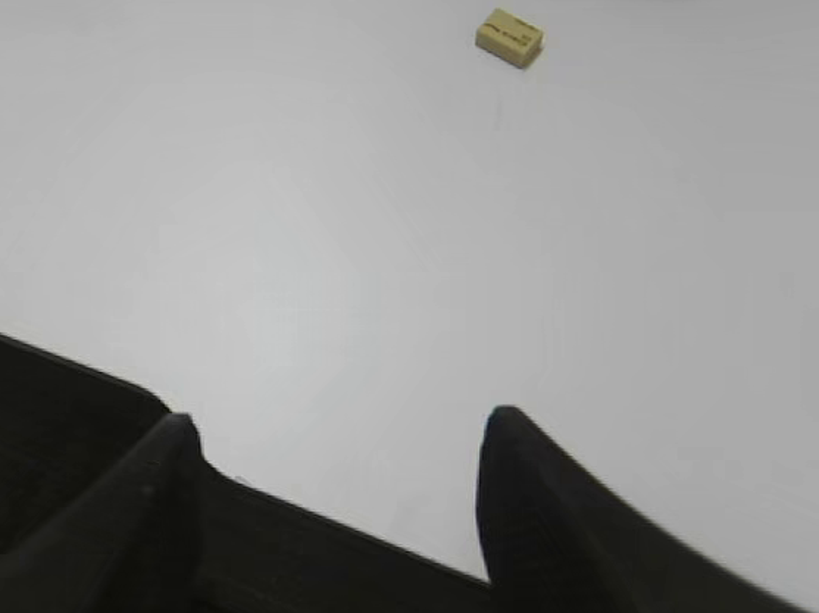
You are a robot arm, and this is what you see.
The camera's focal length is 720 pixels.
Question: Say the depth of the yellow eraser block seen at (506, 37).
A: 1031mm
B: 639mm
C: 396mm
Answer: C

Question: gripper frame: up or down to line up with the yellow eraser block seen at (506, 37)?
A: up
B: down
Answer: A

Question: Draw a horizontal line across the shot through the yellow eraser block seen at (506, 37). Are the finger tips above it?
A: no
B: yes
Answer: A

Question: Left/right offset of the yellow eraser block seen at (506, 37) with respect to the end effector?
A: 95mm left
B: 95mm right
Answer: B

